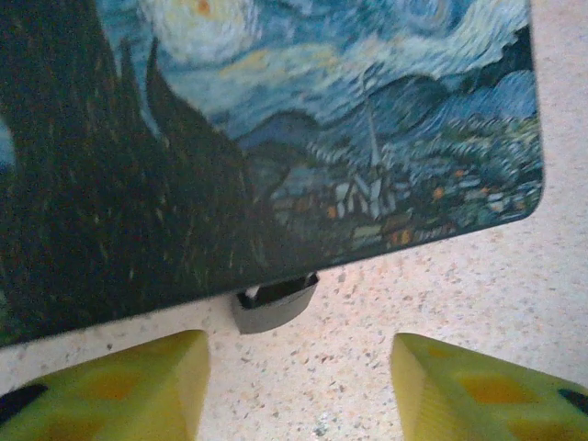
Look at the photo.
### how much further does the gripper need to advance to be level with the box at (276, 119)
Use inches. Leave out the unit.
0.4

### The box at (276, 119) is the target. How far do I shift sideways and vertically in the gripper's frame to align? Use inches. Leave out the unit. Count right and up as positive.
(-0.2, 2.2)

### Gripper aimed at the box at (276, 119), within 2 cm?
No

